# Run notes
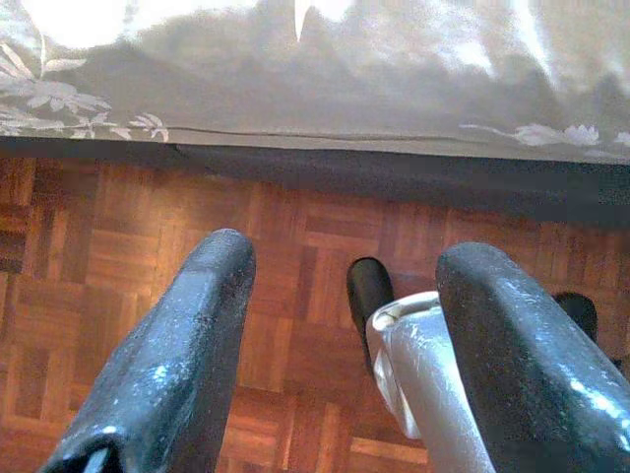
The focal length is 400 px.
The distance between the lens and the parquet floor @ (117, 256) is 71.3 centimetres.
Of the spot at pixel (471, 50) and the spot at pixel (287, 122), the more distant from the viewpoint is the spot at pixel (287, 122).
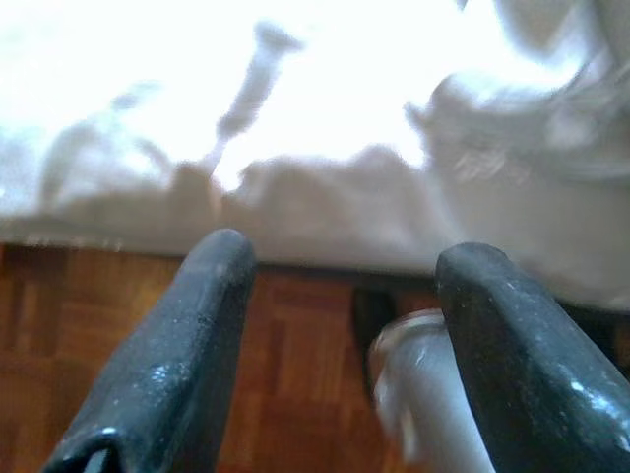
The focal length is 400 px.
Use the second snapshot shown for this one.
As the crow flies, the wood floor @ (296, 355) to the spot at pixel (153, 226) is 47.3 centimetres.
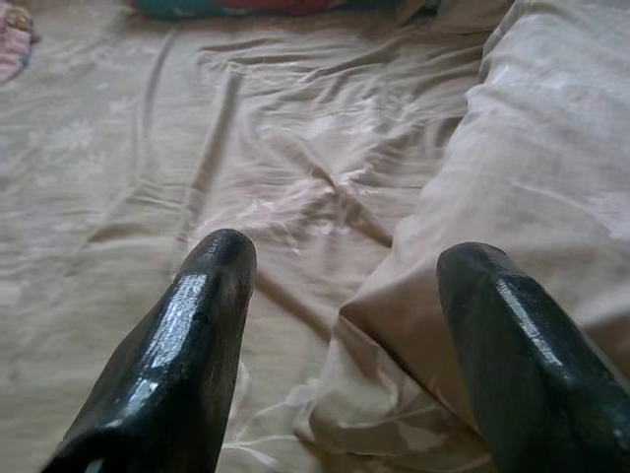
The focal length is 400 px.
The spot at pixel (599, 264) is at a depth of 20.9 centimetres.
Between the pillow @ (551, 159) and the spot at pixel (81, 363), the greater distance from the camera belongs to the spot at pixel (81, 363).
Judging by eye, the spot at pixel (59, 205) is 47.9 centimetres from the camera.
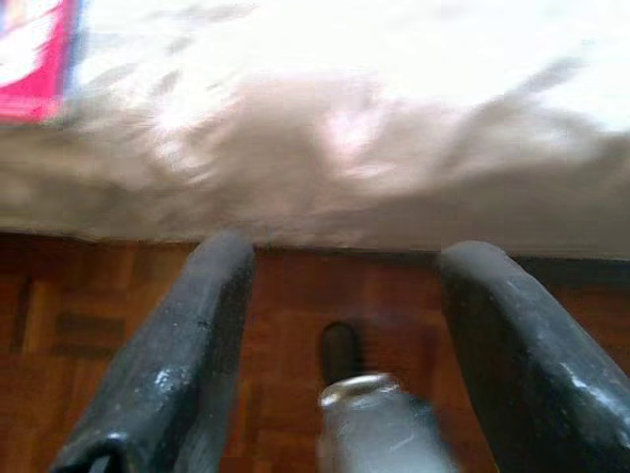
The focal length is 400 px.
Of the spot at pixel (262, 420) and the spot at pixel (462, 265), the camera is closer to the spot at pixel (462, 265).
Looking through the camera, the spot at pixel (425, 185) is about 26.2 centimetres away.
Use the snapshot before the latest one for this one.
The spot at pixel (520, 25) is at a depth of 47.5 centimetres.
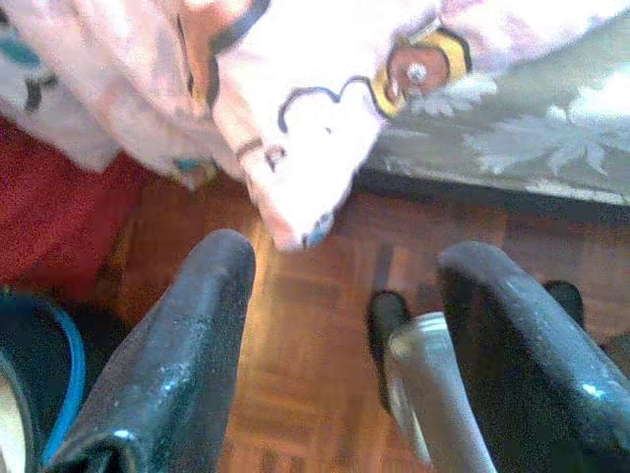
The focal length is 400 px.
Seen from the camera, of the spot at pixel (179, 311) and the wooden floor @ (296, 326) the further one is the wooden floor @ (296, 326).
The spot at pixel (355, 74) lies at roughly 23.0 centimetres from the camera.
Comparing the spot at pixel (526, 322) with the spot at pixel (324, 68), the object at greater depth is the spot at pixel (324, 68).
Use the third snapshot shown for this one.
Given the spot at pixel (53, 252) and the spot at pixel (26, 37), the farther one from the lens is the spot at pixel (26, 37).
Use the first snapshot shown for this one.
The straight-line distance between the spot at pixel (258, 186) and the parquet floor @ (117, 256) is 28.7 centimetres.
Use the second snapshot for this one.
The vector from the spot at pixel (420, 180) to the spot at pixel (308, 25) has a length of 9.8 centimetres.
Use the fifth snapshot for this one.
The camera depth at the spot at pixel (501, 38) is 23.3 centimetres.
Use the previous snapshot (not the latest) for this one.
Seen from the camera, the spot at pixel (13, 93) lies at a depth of 27.7 centimetres.
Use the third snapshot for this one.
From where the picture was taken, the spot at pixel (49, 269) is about 40.2 centimetres away.
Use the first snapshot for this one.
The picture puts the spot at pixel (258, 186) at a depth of 69.3 centimetres.
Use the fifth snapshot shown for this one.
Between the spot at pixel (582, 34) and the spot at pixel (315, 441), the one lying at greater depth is the spot at pixel (315, 441).
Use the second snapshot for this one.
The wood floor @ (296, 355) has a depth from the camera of 66.5 centimetres.
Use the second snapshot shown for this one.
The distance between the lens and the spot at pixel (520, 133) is 18.3 centimetres.
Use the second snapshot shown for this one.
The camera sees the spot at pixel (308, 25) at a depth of 20.0 centimetres.
